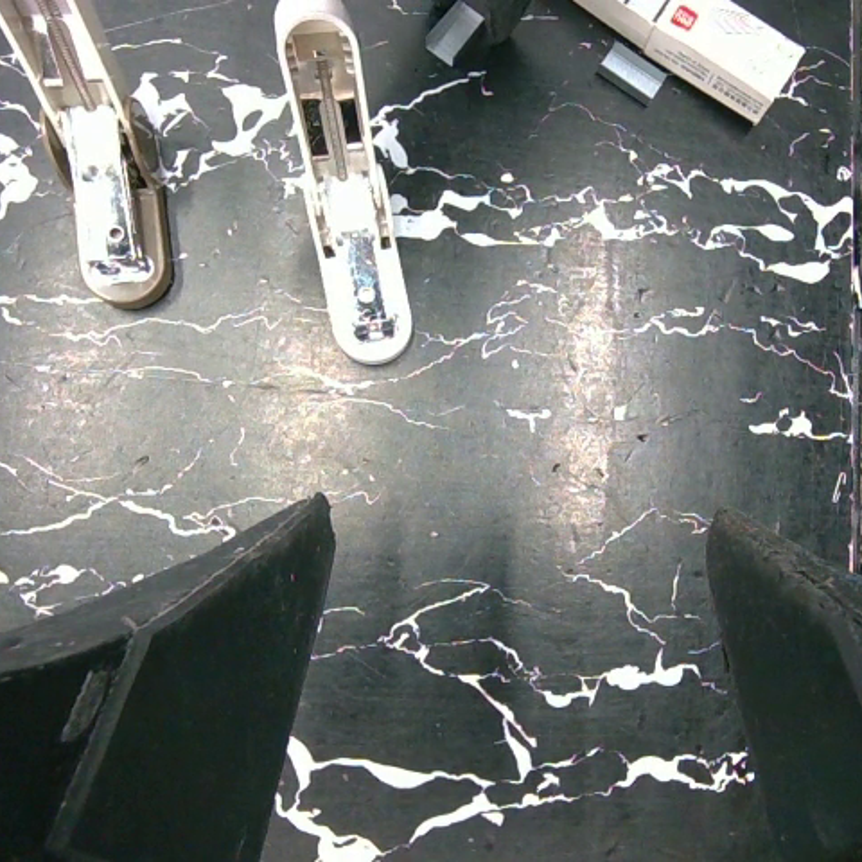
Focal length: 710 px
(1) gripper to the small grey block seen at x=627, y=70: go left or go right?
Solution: For the small grey block seen at x=627, y=70, it's right.
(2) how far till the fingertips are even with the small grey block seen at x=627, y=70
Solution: 21 cm or so.
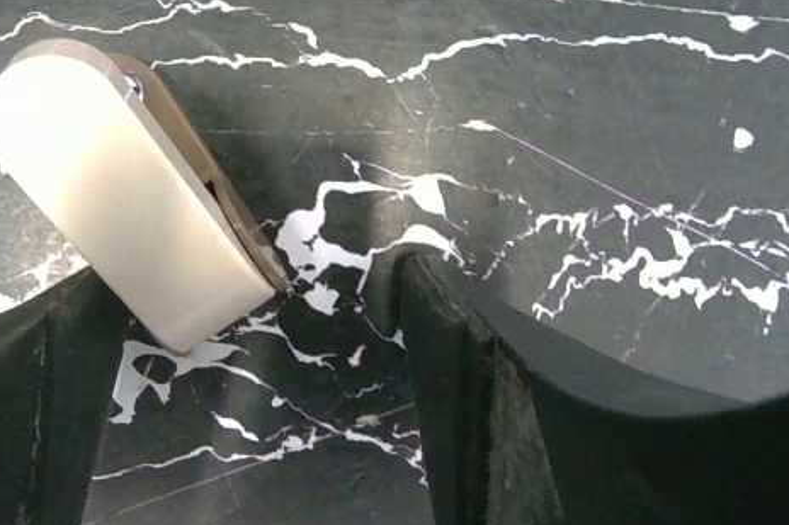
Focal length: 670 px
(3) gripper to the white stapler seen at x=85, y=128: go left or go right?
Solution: For the white stapler seen at x=85, y=128, it's left.
